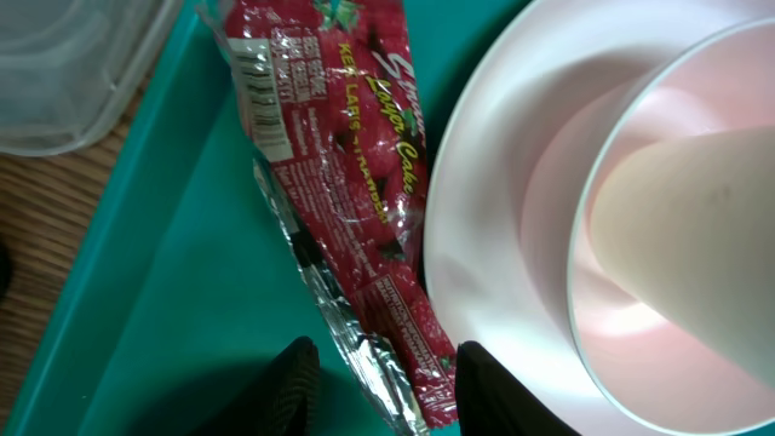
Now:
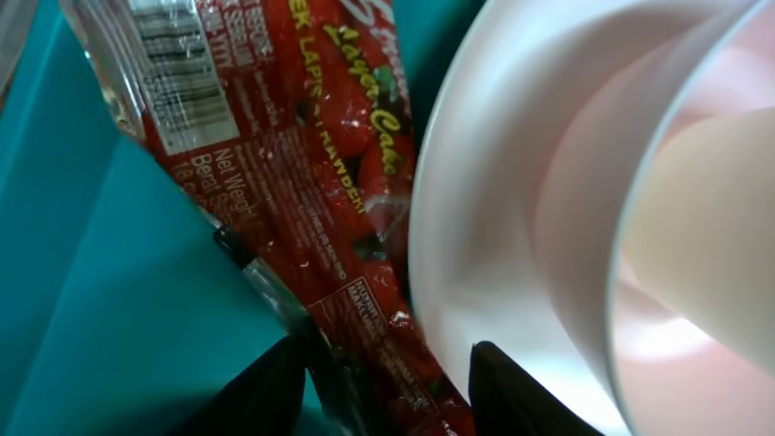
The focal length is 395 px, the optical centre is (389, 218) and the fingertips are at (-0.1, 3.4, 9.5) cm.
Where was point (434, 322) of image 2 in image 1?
[442, 297]
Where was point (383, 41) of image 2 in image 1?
[407, 90]
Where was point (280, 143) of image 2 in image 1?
[322, 165]
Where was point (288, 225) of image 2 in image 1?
[328, 232]
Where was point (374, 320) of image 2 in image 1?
[398, 307]
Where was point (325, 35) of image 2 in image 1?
[365, 83]
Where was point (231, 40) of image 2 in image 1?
[295, 82]
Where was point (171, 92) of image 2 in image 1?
[256, 116]
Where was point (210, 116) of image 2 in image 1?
[274, 140]
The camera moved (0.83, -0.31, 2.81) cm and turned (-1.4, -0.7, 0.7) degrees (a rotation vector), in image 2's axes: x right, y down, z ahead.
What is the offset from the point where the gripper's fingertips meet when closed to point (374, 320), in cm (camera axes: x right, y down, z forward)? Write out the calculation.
Match in image 1: (398, 307)
Lens distortion: small
Without the rotation = (398, 307) rotated by (1.4, 0.7, -0.7) degrees = (404, 297)
Disparity in x = 404 - 374 = 30 px
Pixels from centre = 404 - 389 = 15 px
Depth = (focal length × move right - pixels from centre × move ahead) / disparity = (395 × 0.83 - 15 × 2.81) / 30 = (327.85 - 42.15) / 30 = 285.7 / 30 = 9.5 cm
Right of the camera = (x - centre x) × depth / focal length = (374 - 389) × 9.5 / 395 = -0.4 cm
Down from the camera = (y - centre y) × depth / focal length = (320 - 218) × 9.5 / 395 = 2.5 cm
From the fingertips = (right, down, depth) - fingertips = (-0.4, 2.5, 9.5) - (-0.1, 3.4, 9.5) = (-0.3, -0.9, 0.0) cm
Between the fingers? yes
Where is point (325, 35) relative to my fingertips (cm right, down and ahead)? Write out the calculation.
Match in image 1: (365, 83)
Lens distortion: small
Without the rotation = (365, 83) rotated by (1.4, 0.7, -0.7) degrees = (368, 73)
Disparity in x = 368 - 325 = 43 px
Pixels from centre = 368 - 389 = -21 px
Depth = (focal length × move right - pixels from centre × move ahead) / disparity = (395 × 0.83 - (-21) × 2.81) / 43 = (327.85 - (-59.01)) / 43 = 386.86 / 43 = 9.0 cm
Right of the camera = (x - centre x) × depth / focal length = (325 - 389) × 9.0 / 395 = -1.5 cm
Down from the camera = (y - centre y) × depth / focal length = (35 - 218) × 9.0 / 395 = -4.2 cm
From the fingertips = (right, down, depth) - fingertips = (-1.5, -4.2, 9.0) - (-0.1, 3.4, 9.5) = (-1.4, -7.6, -0.5) cm
Between the fingers? no
